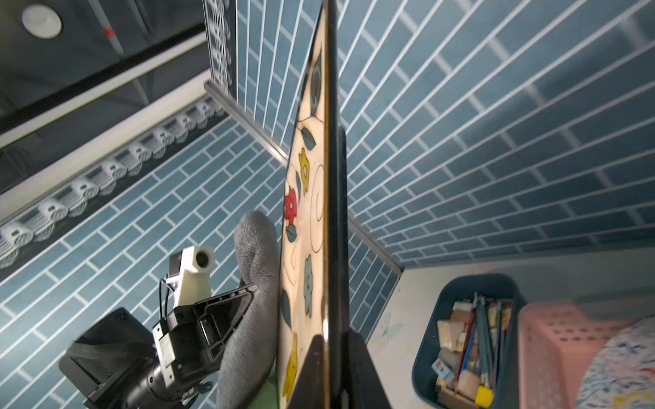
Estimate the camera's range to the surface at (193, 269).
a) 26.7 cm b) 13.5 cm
a
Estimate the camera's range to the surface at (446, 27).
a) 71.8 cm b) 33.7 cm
b
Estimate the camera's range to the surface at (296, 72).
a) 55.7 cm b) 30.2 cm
a
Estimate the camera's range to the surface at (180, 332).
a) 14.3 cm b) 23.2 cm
b
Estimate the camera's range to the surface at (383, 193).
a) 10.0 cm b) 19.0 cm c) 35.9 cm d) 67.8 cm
d
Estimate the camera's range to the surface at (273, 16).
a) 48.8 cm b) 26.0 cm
a
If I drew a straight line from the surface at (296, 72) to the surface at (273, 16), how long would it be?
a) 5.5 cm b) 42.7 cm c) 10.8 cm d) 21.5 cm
c
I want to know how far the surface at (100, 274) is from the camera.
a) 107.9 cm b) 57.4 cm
b
